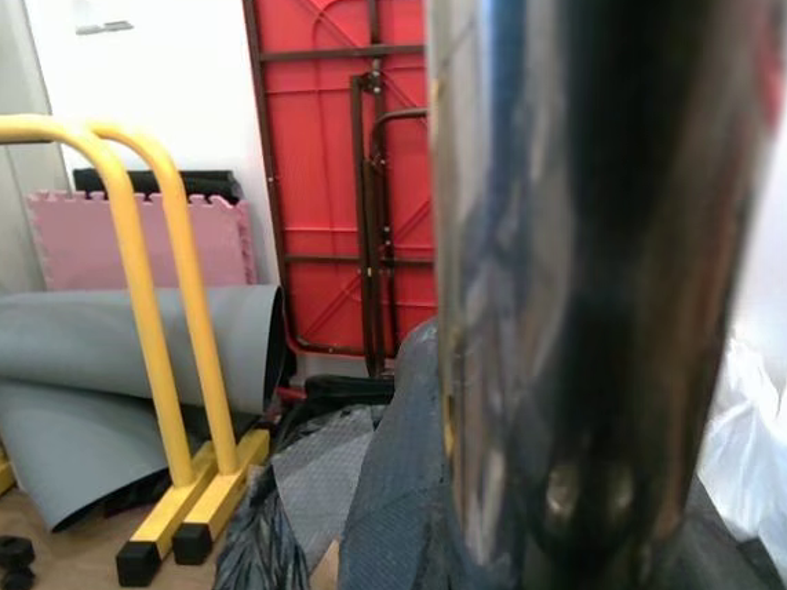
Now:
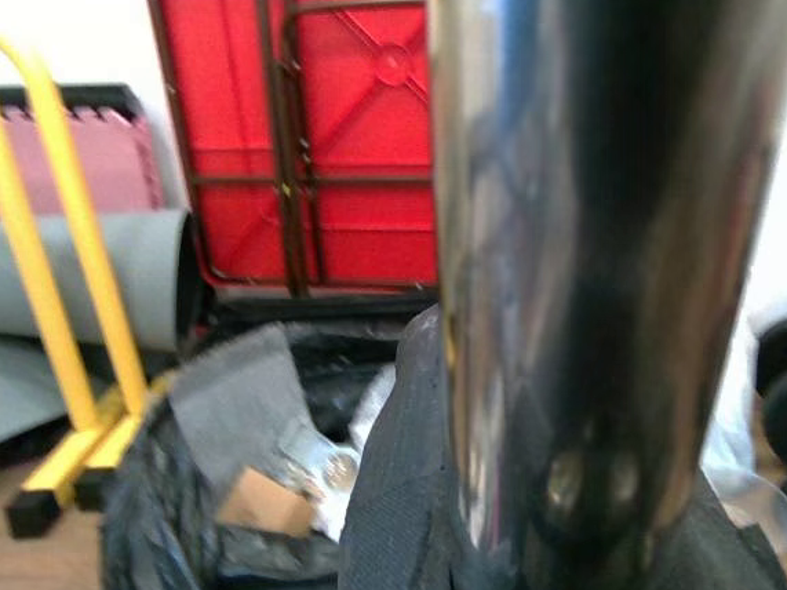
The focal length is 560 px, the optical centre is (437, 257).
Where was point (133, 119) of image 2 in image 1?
[235, 202]
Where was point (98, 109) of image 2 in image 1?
[206, 193]
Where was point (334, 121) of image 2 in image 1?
[413, 210]
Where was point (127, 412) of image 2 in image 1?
[218, 470]
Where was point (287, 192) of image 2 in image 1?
[369, 271]
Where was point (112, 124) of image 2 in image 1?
[216, 206]
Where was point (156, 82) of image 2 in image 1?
[259, 172]
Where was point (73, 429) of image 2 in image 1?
[173, 483]
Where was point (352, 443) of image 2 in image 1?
hidden
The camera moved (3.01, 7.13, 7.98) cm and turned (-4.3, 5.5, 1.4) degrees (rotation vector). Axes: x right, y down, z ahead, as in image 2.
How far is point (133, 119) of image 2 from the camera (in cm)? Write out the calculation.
Same point in image 1: (235, 202)
Lens distortion: small
Corrected for the turn = (235, 202) rotated by (4.3, -5.5, -1.4) degrees = (167, 162)
Disparity in y = 162 - 119 = 43 px
Pixels from centre = 162 - 257 = -95 px
Depth = (focal length · move down - pixels from centre · move ahead) / disparity = (560 · 7.13 - (-95) · 7.98) / 43 = (3992.8 - (-758.1)) / 43 = 4750.9 / 43 = 110.5 cm
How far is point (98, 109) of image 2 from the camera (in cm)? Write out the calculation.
Same point in image 1: (206, 193)
Lens distortion: small
Corrected for the turn = (206, 193) rotated by (4.3, -5.5, -1.4) degrees = (135, 153)
Disparity in y = 153 - 109 = 44 px
Pixels from centre = 153 - 257 = -104 px
Depth = (focal length · move down - pixels from centre · move ahead) / disparity = (560 · 7.13 - (-104) · 7.98) / 44 = (3992.8 - (-829.92)) / 44 = 4822.72 / 44 = 109.6 cm
